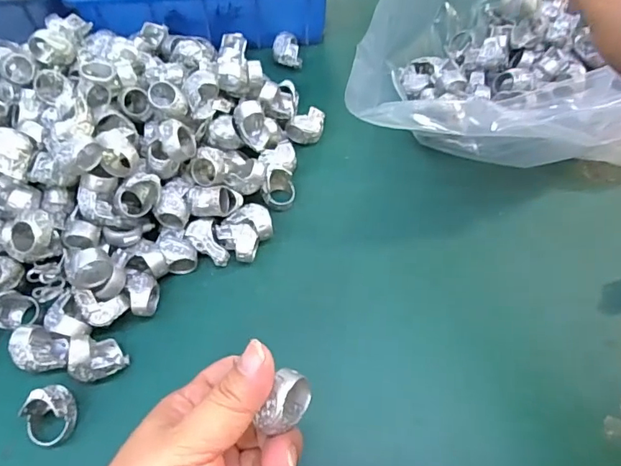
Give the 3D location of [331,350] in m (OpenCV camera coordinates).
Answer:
(0.014, 0.079, 0.330)

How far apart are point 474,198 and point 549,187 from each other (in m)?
0.068

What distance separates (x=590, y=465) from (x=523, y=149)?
0.219m

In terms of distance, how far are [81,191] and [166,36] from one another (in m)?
0.177

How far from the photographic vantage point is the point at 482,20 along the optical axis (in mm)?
465

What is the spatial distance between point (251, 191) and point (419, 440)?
0.203 metres

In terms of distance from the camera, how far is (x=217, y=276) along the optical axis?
351 millimetres

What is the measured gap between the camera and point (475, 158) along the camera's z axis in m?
0.392

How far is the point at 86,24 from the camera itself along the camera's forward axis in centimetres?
41.6

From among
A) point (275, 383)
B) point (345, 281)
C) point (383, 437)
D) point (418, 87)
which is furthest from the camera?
point (418, 87)

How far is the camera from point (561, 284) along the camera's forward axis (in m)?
0.356

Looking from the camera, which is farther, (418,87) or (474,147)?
(418,87)

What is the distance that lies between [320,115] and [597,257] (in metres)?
0.242

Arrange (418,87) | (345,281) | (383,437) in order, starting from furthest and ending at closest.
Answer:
1. (418,87)
2. (345,281)
3. (383,437)

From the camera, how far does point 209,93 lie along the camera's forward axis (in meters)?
0.374

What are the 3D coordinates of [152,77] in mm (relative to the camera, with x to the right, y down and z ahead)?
(-123, -121, 373)

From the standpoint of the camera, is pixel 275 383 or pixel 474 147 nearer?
pixel 275 383

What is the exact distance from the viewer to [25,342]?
29.8 centimetres

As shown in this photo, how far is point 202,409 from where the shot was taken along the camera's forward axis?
206 mm

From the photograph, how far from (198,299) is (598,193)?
32.5 centimetres

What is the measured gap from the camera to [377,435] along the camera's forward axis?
0.302 metres

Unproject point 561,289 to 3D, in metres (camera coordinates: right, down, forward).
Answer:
(0.179, 0.040, 0.354)

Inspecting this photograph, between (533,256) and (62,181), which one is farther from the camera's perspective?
(533,256)
